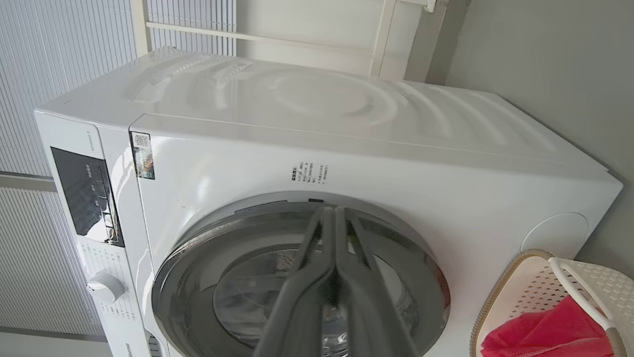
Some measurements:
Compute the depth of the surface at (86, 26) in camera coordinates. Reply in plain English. Maybe 1349 millimeters.
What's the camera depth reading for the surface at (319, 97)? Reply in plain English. Its depth is about 615 millimeters.
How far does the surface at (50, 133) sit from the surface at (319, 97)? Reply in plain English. 401 millimeters or so.
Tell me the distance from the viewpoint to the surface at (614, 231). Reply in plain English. The camera is 493 millimeters from the surface at (614, 231).
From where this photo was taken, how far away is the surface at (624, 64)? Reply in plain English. Maybe 514 millimeters.
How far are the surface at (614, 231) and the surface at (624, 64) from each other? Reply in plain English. Just about 265 millimeters.
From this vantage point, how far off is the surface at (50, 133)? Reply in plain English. 427 millimeters.
